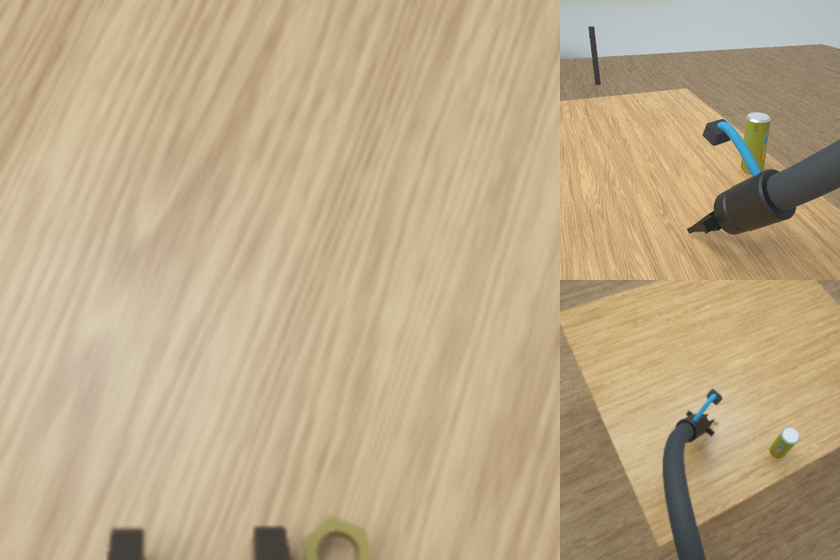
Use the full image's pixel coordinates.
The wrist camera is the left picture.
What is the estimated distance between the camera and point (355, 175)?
0.693 feet

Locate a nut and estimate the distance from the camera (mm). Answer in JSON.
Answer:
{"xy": [352, 538], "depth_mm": 169}

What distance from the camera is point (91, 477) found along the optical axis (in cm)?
18.0

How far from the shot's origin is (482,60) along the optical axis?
0.225m

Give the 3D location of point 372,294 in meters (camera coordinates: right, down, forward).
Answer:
(0.021, 0.004, 0.198)

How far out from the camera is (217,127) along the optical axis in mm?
217

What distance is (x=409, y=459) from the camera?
182 mm

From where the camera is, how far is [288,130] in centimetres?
21.7

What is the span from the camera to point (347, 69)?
8.83 inches

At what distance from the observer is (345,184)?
8.28 inches
